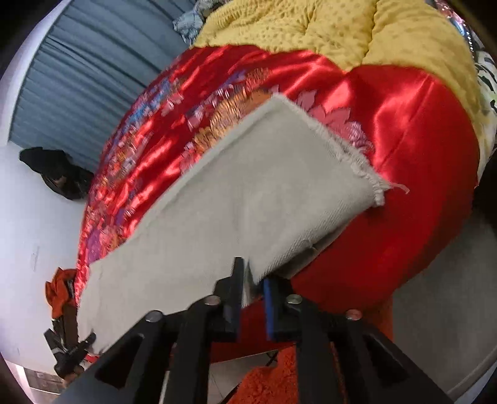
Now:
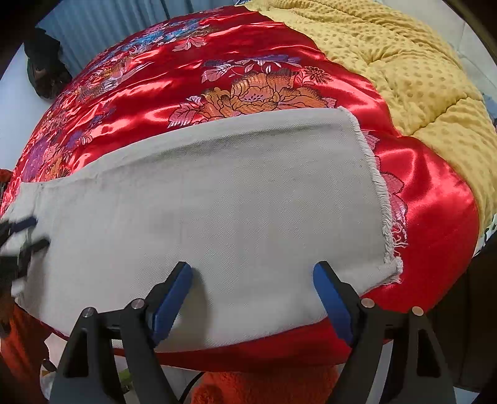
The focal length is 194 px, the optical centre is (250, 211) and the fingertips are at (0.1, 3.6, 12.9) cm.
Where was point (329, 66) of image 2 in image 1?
[274, 58]
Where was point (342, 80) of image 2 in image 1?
[285, 64]
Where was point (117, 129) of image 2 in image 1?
[148, 194]
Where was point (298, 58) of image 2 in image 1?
[246, 70]
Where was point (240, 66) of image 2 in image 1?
[209, 103]
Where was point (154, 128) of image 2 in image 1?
[172, 178]
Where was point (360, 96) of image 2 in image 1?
[302, 67]
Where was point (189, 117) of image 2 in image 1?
[191, 159]
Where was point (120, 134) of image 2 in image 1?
[152, 196]
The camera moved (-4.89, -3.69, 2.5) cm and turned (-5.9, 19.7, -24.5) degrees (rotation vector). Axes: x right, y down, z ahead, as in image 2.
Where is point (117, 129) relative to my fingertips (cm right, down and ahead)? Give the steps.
In image 1: (148, 194)
Lens distortion: too large to triangulate
Estimated depth ≈ 18.2 cm
Right of the camera ≈ -16.6 cm
Down from the camera ≈ -10.2 cm
Offset = (right, down, depth) - fingertips = (-16.6, -10.2, 18.2) - (0.1, 3.6, 12.9) = (-16.7, -13.8, 5.3) cm
Would the fingertips close on that exact spot? no
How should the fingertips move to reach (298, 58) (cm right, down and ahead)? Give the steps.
In image 1: (246, 70)
Lens distortion: large, but it mostly cancels out here
With the camera's turn undone = (246, 70) rotated by (5.9, -19.7, 24.5) degrees = (247, 33)
Parallax in x = 247 - 298 = -51 px
Pixels from centre = 247 - 250 = -3 px
Depth = (focal length * move right - pixels from centre * move ahead) / parallax = (194 * (-4.89) - (-3) * 2.5) / (-51) = (-948.66 - (-7.5)) / (-51) = -941.16 / (-51) = 18.5 cm
Right of the camera ≈ 6.2 cm
Down from the camera ≈ -19.7 cm
Offset = (right, down, depth) - fingertips = (6.2, -19.7, 18.5) - (0.1, 3.6, 12.9) = (6.1, -23.3, 5.6) cm
Would the fingertips close on that exact spot? no
